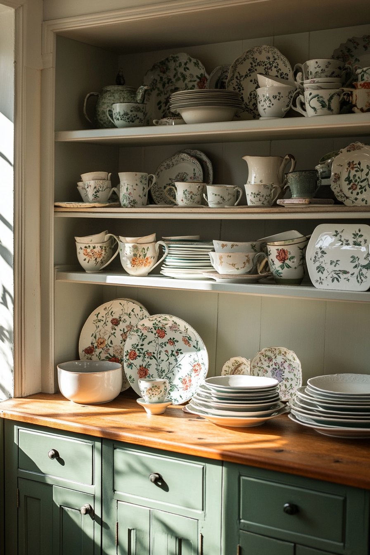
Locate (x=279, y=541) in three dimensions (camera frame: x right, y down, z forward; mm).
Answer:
(286, 795, 1748)

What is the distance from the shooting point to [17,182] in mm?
2289

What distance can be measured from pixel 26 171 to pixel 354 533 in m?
1.73

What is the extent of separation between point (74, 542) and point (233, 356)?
938 millimetres

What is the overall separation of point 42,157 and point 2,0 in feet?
1.93

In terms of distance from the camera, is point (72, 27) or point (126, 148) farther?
point (126, 148)

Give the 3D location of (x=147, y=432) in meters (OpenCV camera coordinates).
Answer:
(-0.13, 0.53, 1.97)

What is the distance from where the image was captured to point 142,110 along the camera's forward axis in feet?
7.63

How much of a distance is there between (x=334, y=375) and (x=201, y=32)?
4.60 feet

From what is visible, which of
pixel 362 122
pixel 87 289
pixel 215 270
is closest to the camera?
pixel 362 122

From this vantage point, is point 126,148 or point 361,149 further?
point 126,148

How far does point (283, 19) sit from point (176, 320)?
1.22 metres

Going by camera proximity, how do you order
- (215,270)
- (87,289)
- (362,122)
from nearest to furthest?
1. (362,122)
2. (215,270)
3. (87,289)

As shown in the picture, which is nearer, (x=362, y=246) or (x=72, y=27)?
(x=362, y=246)

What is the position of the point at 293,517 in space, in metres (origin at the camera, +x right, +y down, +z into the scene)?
(0.32, 0.71, 1.72)

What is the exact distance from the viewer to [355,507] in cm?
164

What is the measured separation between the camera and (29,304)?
2.37m

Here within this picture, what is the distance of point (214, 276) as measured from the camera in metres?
2.12

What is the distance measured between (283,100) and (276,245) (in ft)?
1.67

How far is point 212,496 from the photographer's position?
185cm

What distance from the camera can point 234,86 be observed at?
2.28 metres

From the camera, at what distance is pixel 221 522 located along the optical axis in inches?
72.3

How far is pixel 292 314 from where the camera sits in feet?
7.53
